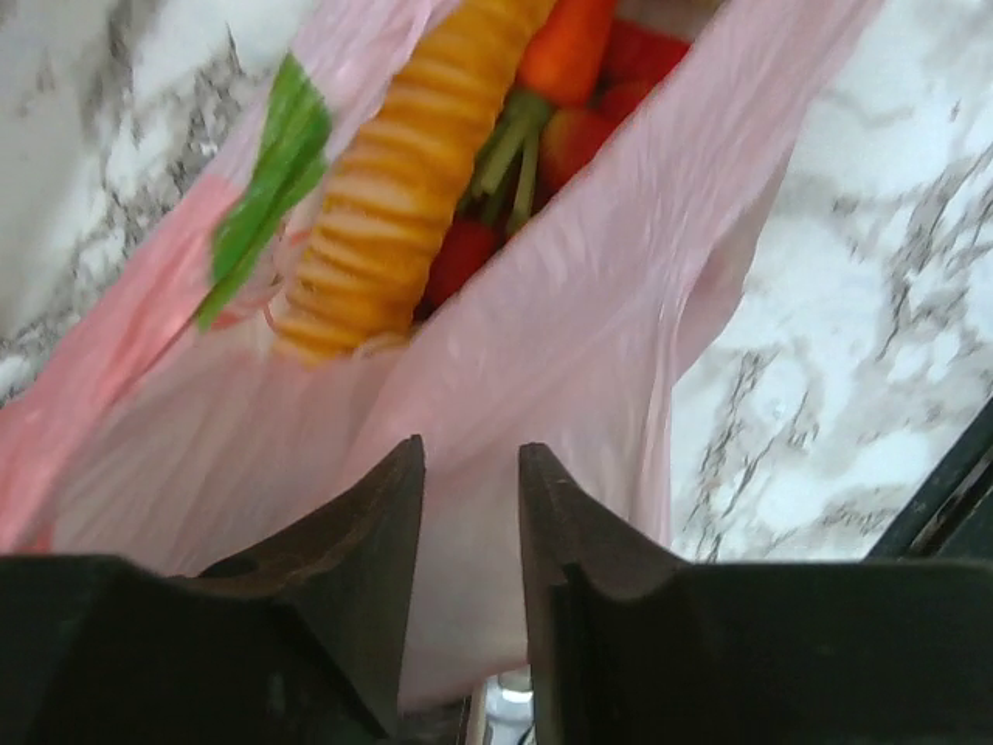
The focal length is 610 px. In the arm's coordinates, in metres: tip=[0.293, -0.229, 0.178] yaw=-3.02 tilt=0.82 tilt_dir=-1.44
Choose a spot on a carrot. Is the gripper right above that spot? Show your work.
Carrot: at (567, 47)
Going straight down, the gripper lands at: (490, 397)
Offset right in the picture: about 0.032 m
Offset up in the picture: about 0.143 m
Picture right, in the arm's axes = (cos(yaw), sin(yaw)) = (cos(-3.02), sin(-3.02)) = (-0.993, -0.121)
Picture up, in the arm's axes = (-sin(yaw), cos(yaw)) = (0.121, -0.993)
Move = offset right * picture right + offset up * picture up = 0.032 * (-0.993, -0.121) + 0.143 * (0.121, -0.993) = (-0.014, -0.146) m
New position = tip + move = (0.293, -0.229) + (-0.014, -0.146) = (0.279, -0.375) m
Length of the move = sqrt((-0.014)^2 + (-0.146)^2) = 0.147 m
Lined up (within 0.02 m)? 0.147 >= 0.02, so no
